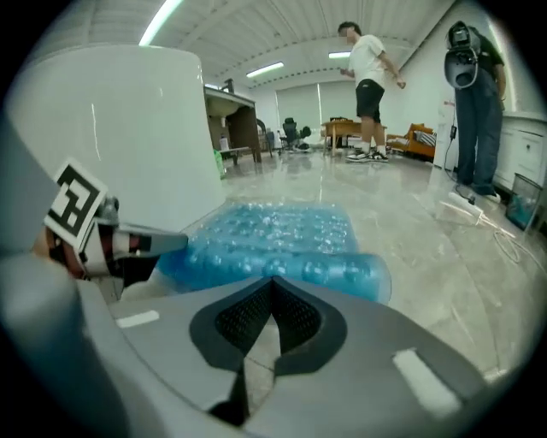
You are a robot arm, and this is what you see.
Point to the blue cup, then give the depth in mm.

Not in view

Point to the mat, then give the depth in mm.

(281, 231), 296 millimetres

